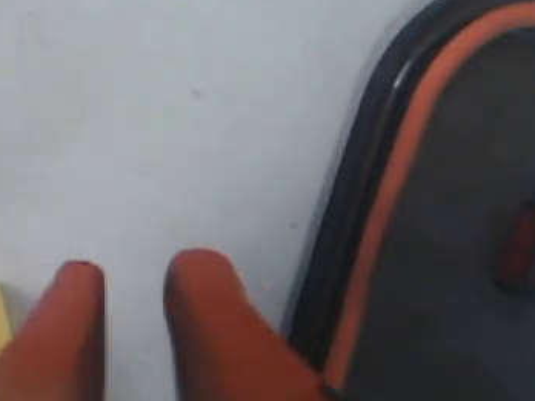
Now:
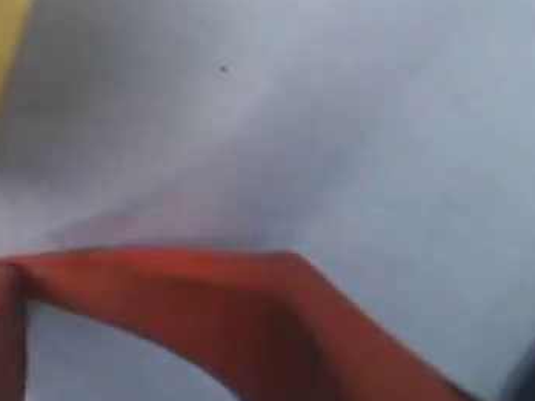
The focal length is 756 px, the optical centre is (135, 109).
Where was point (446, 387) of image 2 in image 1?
on the gripper
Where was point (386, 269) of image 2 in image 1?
[139, 303]
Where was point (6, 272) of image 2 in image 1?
on the gripper
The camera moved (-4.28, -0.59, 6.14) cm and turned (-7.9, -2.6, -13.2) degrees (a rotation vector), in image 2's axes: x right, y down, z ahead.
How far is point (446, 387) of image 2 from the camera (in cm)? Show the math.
Same point in image 1: it moves with the camera, so can't triangulate
Estimated depth ≈ 7.9 cm
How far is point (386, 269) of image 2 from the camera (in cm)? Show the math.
Same point in image 1: (139, 303)
Lens distortion: small
Corrected for the turn = (139, 303) rotated by (7.9, 2.6, 13.2) degrees = (141, 196)
Parallax in x = 141 − 386 = -245 px
Pixels from centre = 141 − 135 = 6 px
Depth = (focal length × move right − pixels from centre × move ahead) ÷ parallax = (756 × (-4.28) − 6 × 6.14) ÷ (-245) = (-3235.68 − 36.84) ÷ (-245) = -3272.52 ÷ (-245) = 13.4 cm
